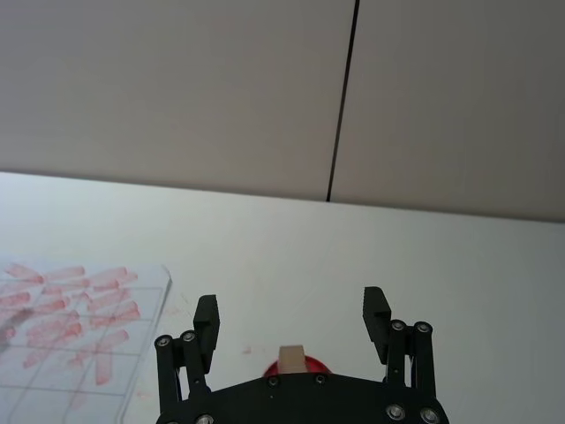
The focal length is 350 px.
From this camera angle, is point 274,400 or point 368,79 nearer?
point 274,400

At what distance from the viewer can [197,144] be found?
16.33 inches

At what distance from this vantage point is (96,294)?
336 millimetres

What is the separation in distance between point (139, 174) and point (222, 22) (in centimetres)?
22.7

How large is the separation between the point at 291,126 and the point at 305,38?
9.1cm

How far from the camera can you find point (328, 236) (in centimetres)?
39.6

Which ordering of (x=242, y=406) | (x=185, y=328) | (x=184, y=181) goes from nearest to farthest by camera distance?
(x=242, y=406) → (x=185, y=328) → (x=184, y=181)

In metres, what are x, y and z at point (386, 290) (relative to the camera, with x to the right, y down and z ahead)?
(0.104, 0.079, 0.352)

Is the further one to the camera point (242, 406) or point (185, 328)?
point (185, 328)

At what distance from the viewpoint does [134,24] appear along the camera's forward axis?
1.113 ft

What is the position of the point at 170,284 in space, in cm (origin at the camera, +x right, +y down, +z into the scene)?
(-11.2, 7.3, 34.7)

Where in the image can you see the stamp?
(291, 357)

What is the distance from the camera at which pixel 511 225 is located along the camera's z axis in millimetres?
411

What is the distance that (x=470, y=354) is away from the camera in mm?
312

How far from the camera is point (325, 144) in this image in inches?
15.28

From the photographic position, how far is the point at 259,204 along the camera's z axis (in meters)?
0.430

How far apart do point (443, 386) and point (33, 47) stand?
1.721 ft

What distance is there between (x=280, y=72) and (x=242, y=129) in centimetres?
7.8
